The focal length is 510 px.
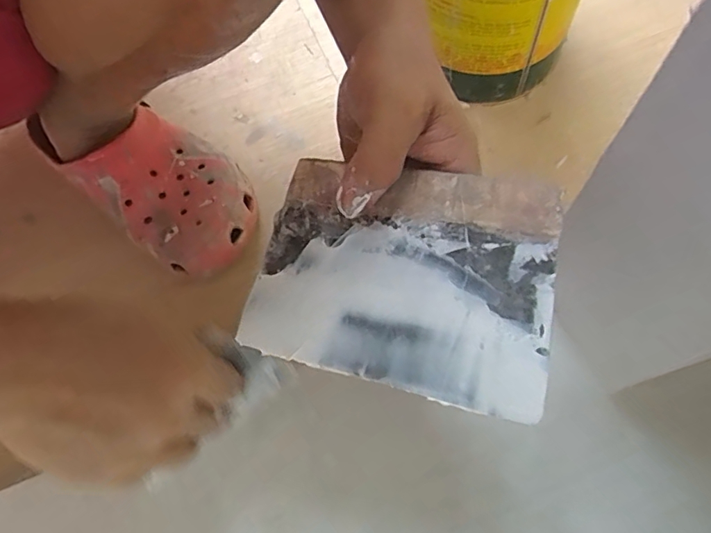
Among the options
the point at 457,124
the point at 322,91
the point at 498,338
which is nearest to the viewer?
the point at 498,338

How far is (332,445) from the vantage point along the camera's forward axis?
1.036 feet

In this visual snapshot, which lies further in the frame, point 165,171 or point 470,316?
point 165,171

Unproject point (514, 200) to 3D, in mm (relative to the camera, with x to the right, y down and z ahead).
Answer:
(69, -29, 219)

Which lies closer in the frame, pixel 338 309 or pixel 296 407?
pixel 338 309

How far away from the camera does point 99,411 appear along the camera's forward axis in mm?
216

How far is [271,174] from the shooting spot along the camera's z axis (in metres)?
0.485

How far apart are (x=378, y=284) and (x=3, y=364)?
153 mm

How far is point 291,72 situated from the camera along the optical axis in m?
0.523

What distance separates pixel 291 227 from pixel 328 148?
0.252m

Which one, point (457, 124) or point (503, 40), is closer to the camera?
point (457, 124)

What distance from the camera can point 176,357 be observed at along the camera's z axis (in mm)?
233

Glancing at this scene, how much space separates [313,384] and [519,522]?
14.4 cm

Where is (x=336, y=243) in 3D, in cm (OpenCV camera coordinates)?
(-0.9, -1.1, 24.5)

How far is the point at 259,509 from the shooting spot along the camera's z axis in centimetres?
31.1

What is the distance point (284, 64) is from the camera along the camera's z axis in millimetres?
531

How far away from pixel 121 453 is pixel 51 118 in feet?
0.982

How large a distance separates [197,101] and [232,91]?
1.42 inches

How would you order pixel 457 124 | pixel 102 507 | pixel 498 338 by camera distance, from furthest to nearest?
pixel 102 507 > pixel 457 124 > pixel 498 338

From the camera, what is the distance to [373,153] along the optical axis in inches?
8.58

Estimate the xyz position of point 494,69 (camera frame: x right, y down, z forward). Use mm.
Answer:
(121, -172, 440)

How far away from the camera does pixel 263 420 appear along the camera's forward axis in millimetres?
324

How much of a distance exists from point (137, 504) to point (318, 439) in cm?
11.7
